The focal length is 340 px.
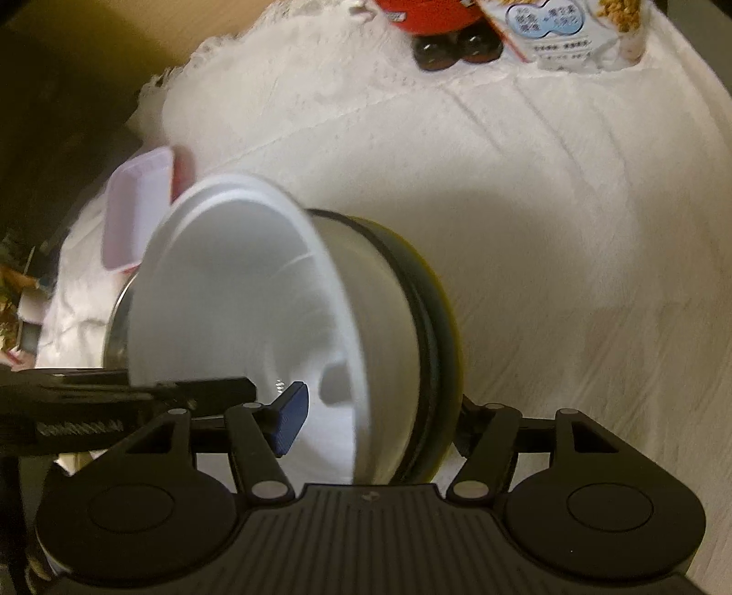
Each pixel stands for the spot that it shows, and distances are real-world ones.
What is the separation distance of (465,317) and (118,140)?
49.1 centimetres

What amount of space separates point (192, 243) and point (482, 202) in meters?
0.18

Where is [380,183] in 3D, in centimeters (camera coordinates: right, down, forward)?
(0.6, -9.7, 25.3)

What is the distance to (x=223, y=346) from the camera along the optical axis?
0.492 feet

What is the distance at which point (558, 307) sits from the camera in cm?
17.5

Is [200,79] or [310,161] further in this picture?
[200,79]

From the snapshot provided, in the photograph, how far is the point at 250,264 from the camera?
0.13m

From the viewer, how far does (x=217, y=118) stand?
0.35m

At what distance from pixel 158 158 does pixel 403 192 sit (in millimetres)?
376

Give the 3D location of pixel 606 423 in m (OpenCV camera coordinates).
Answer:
(0.126, 0.061, 0.147)

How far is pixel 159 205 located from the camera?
1.287 ft

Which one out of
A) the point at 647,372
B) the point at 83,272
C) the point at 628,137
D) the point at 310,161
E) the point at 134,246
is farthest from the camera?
the point at 83,272

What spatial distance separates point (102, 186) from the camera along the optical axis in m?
0.44

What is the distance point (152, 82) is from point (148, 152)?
0.12 meters

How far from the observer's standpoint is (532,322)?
7.10 inches

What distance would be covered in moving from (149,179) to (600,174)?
21.16 inches

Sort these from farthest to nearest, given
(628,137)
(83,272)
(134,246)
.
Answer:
(83,272)
(134,246)
(628,137)

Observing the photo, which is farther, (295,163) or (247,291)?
(295,163)

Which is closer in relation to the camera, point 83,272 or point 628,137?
point 628,137

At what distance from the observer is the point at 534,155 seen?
0.666 feet

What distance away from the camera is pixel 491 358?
0.610 feet

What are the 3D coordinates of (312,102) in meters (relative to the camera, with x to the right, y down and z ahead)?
(-0.064, -0.219, 0.313)

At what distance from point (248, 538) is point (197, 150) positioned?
467 mm
